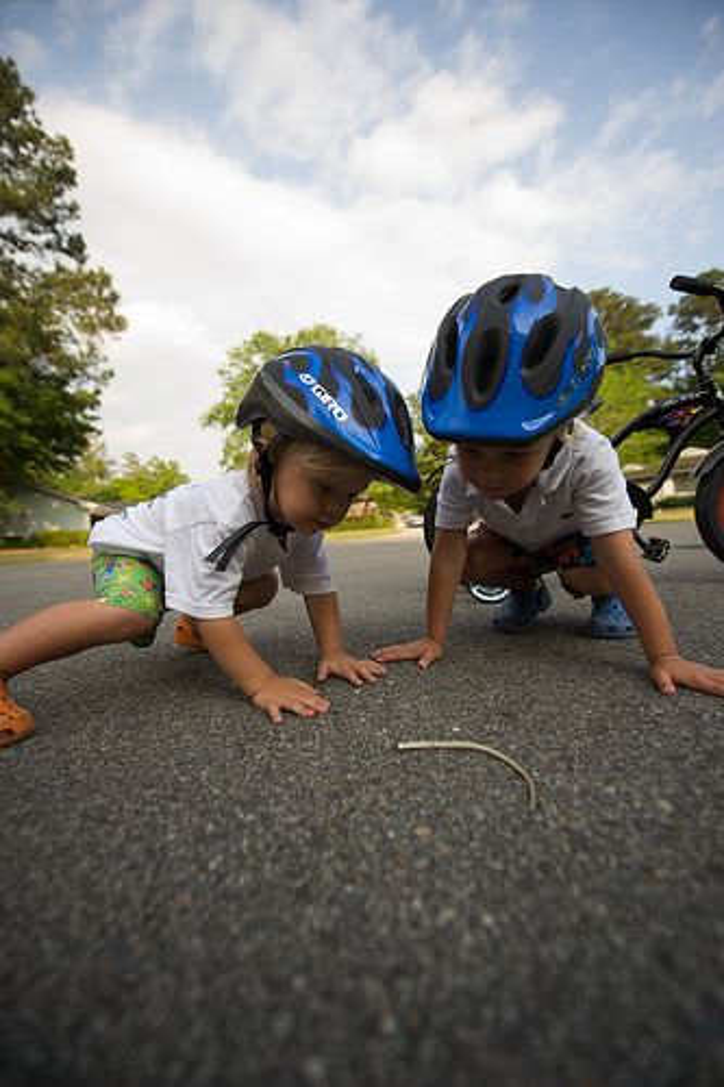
The distance from the small stick on ground near (472,746) to the surface at (688,916) is 254 mm.
Looking at the blue bicycle helmet near (335,409) and the small stick on ground near (472,746), the camera sits closer to the small stick on ground.
Of the surface at (688,916) and the surface at (48,644), the more distant from the viewpoint is the surface at (48,644).
The estimated depth of the white t-shirt near (201,533) from the camera is 894 mm.
The 3D distance between the surface at (48,644) and the blue bicycle helmet near (335,409) comes to 501 mm.
In this image, the depth of the surface at (377,448) is roughly 825 mm.
The direct distance between the surface at (303,477) and the white t-shirt near (201,533) works out to 170 mm.
The depth of the surface at (303,477) is 869 mm.
